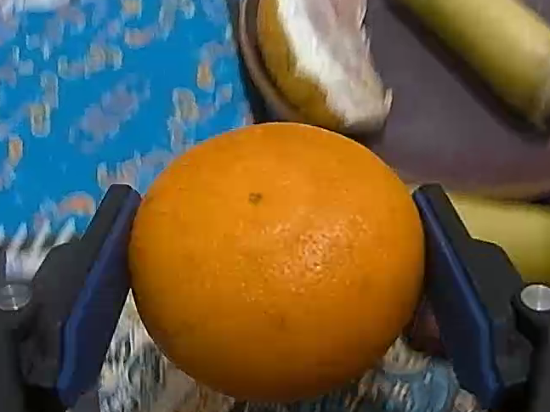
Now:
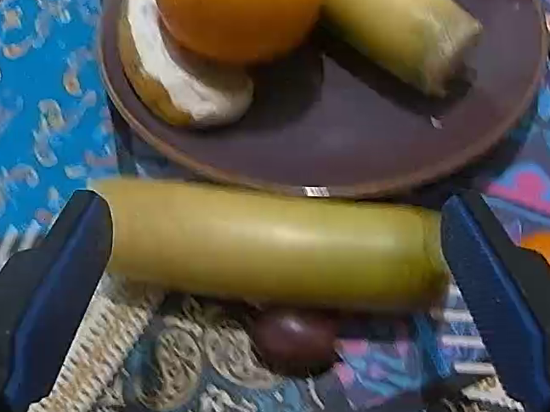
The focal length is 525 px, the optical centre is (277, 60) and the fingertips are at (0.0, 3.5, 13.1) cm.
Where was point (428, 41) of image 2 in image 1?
[547, 73]
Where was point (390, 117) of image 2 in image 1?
[503, 136]
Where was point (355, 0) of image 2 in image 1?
[483, 31]
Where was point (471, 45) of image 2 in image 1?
out of view
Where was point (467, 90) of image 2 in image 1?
out of view
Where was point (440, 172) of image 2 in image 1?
out of view
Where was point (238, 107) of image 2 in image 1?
[382, 115]
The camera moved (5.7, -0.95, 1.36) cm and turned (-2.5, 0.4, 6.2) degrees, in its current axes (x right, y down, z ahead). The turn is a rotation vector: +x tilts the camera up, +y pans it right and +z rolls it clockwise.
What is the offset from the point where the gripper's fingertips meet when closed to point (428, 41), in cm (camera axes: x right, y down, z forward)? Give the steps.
Match in image 1: (547, 73)
Lens distortion: too large to triangulate
Depth ≈ 17.8 cm
Right of the camera ≈ 5.3 cm
Down from the camera ≈ -0.7 cm
From the fingertips = (right, down, depth) - fingertips = (5.3, -0.7, 17.8) - (0.0, 3.5, 13.1) = (5.3, -4.2, 4.7) cm
If I closed now, would that point be between the fingertips? no
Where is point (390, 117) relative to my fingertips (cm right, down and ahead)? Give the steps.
Match in image 1: (503, 136)
Lens distortion: too large to triangulate
Depth ≈ 19.3 cm
Right of the camera = (x - centre x) * depth / focal length = (390 - 277) * 19.3 / 525 = 4.2 cm
Down from the camera = (y - centre y) * depth / focal length = (117 - 60) * 19.3 / 525 = 2.1 cm
From the fingertips = (right, down, depth) - fingertips = (4.2, 2.1, 19.3) - (0.0, 3.5, 13.1) = (4.2, -1.4, 6.2) cm
If I closed now, would that point be between the fingertips? no
